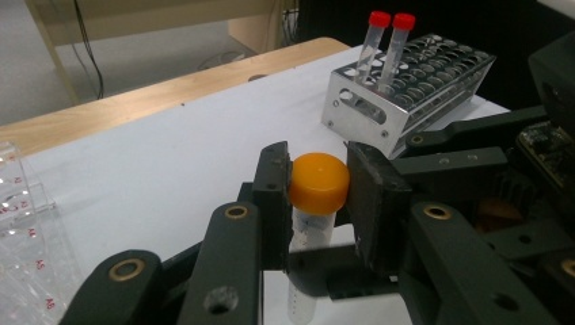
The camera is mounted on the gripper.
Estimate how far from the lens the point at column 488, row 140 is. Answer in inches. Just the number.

5.5

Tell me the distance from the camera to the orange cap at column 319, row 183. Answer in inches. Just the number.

3.7

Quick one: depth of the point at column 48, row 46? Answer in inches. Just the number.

46.7

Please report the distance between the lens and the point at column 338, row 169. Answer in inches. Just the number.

3.9

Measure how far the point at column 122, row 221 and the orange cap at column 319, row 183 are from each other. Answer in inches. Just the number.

8.9

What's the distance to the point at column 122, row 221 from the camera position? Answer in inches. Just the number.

10.0

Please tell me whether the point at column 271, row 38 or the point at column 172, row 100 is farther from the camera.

point at column 271, row 38

